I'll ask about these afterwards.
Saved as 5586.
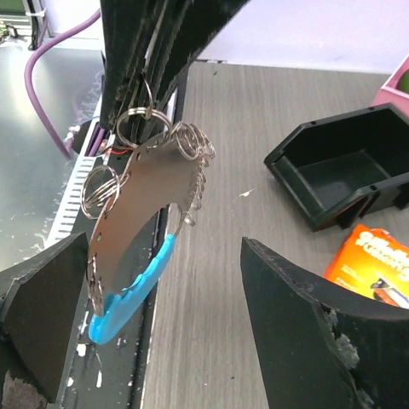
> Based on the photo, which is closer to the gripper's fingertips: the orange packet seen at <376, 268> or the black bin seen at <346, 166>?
orange packet
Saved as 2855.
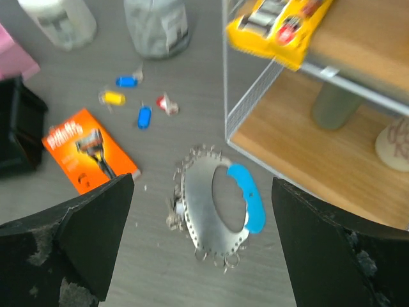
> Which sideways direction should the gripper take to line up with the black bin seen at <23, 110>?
left
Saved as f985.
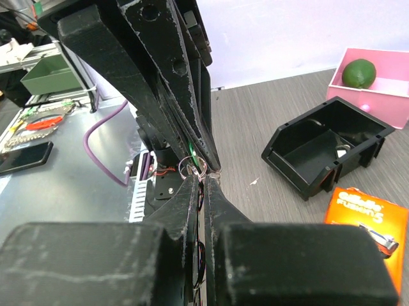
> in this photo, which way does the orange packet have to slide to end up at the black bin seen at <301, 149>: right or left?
left
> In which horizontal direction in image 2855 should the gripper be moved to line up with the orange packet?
left
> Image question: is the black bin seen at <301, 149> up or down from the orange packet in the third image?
up
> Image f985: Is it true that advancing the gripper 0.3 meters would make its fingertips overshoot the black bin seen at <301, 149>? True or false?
True.
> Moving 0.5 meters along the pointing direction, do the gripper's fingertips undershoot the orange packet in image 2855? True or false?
False.
